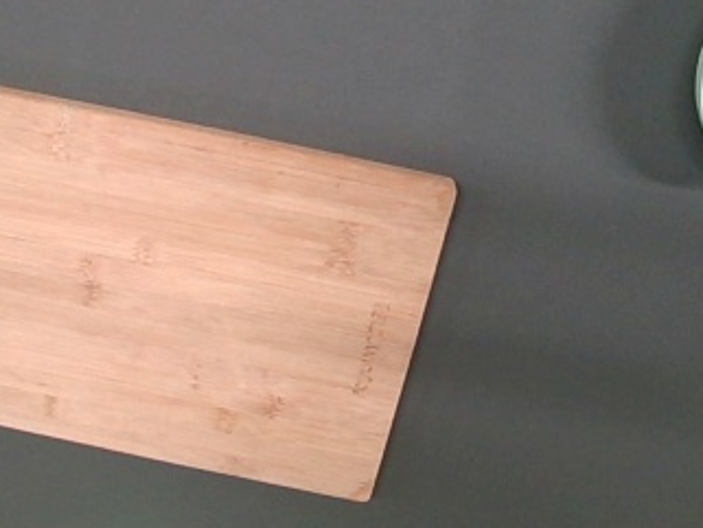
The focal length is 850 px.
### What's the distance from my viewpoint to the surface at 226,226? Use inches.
About 20.6 inches from the camera.

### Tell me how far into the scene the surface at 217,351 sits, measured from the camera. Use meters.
That's 0.556 meters.

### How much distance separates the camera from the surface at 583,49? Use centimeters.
Close to 49.3 centimeters.

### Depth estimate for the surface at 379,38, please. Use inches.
Depth: 19.4 inches.

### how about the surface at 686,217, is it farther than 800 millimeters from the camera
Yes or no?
No.

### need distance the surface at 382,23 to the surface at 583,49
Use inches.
Roughly 4.5 inches.

